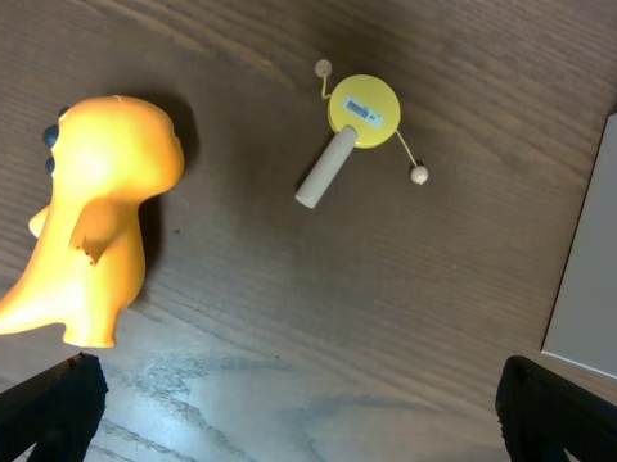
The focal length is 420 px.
Question: What left/right and up/down correction puts the barcode label @ (352, 107) dead ahead of the jaws (millimeters)?
Answer: right by 39 mm, then up by 24 mm

Question: In gripper-forward terms, how far away is the barcode label @ (352, 107) from the tips (millimeters)?
Answer: approximately 218 mm

